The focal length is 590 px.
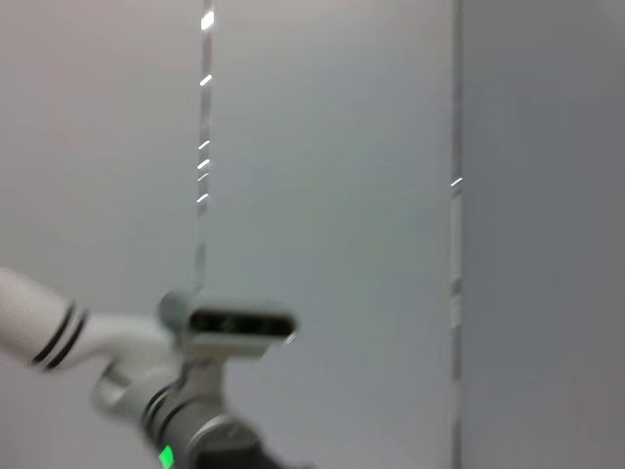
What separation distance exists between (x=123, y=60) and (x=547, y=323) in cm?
68.5

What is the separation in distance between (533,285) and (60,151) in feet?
2.195

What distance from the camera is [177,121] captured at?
843 mm

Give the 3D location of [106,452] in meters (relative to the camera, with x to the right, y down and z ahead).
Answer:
(-0.286, 0.292, 0.804)

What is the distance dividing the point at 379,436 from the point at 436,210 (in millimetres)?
363

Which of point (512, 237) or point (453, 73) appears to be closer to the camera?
point (512, 237)

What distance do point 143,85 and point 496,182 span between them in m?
0.536

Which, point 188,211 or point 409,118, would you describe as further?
point 409,118

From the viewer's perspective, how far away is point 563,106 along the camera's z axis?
0.794 meters

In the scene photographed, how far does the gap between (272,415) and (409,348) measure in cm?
23.4

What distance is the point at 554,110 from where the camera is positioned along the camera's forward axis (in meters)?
0.807

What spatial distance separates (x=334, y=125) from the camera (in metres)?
0.909

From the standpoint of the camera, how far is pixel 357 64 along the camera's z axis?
0.926m

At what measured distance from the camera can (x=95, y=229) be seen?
804mm

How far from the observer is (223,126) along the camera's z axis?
861mm

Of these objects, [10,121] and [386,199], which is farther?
[386,199]

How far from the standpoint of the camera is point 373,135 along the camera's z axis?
3.039 feet

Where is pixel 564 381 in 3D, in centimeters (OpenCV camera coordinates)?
(32.2, 19.0, 78.1)

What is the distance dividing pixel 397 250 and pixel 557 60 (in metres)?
0.349

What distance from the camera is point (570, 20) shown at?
2.588ft

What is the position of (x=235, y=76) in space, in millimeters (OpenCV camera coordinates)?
(-122, -234, 871)
